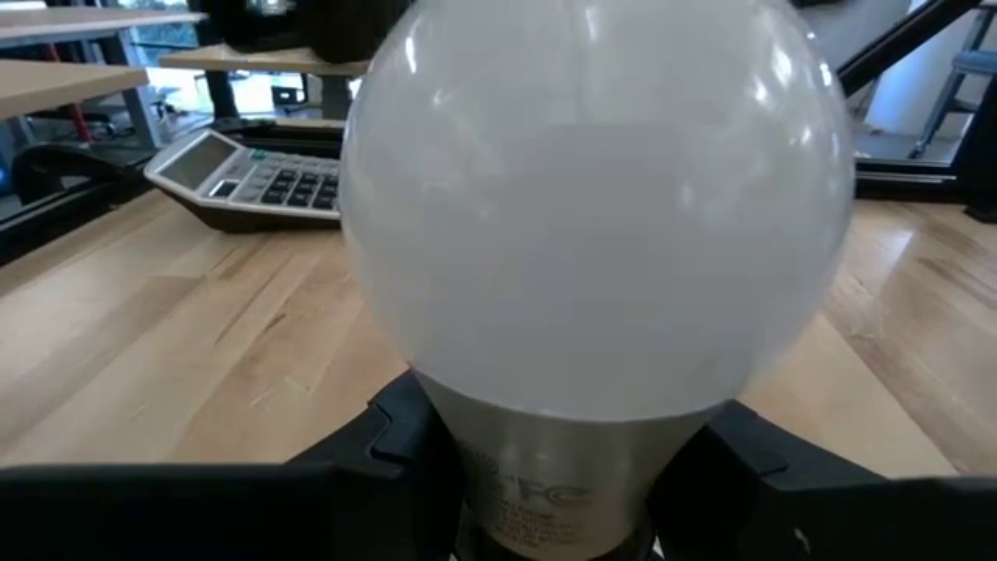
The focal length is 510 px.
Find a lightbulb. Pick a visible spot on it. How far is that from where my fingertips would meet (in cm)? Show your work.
Where the fingertips would meet: at (549, 373), depth ≈ 11.0 cm
Lightbulb: at (597, 234), depth ≈ 4.7 cm
Forward = object depth - fingertip depth = 4.7 - 11.0 = -6.3 cm
Right of the fingertips ≈ -0.1 cm
Down from the fingertips ≈ -2.4 cm
Straight-line distance = sqrt(forward^2 + right^2 + down^2) = sqrt((-6.3)^2 + (-0.1)^2 + (-2.4)^2) = 6.7 cm
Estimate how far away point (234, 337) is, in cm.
20.7
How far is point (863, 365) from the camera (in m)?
0.219
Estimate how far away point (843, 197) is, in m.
0.052
